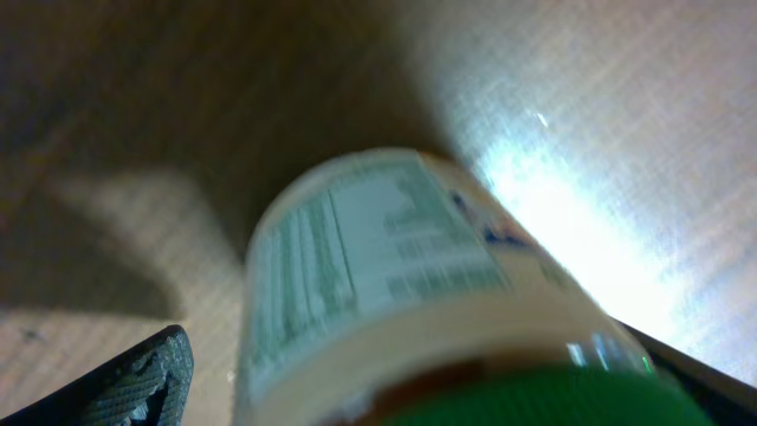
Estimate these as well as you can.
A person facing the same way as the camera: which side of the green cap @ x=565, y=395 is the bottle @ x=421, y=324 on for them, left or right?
Left.
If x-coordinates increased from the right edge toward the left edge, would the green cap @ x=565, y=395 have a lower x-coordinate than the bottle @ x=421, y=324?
Yes.
